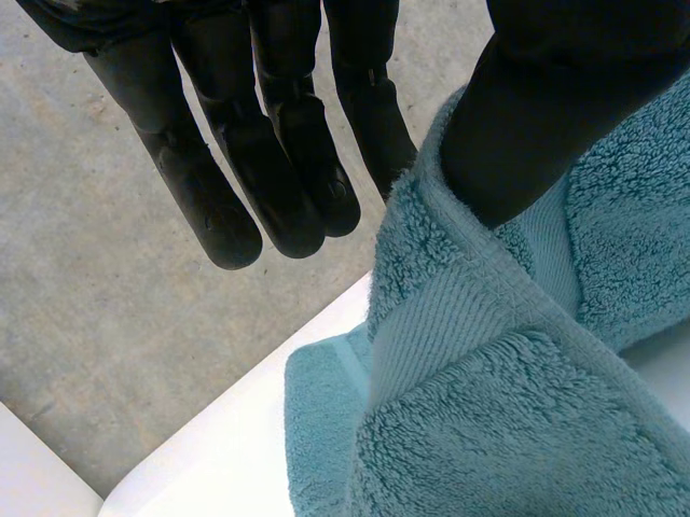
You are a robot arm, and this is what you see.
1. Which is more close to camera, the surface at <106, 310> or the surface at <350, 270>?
the surface at <106, 310>
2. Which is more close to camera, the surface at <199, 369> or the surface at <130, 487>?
the surface at <130, 487>
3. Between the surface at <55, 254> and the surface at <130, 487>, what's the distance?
12.2 inches
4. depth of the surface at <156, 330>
22.9 inches
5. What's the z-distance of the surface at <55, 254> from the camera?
21.5 inches
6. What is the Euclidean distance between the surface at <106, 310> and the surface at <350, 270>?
13.7 inches
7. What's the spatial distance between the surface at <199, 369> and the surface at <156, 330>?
3.2 inches
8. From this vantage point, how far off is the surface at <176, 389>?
23.3 inches
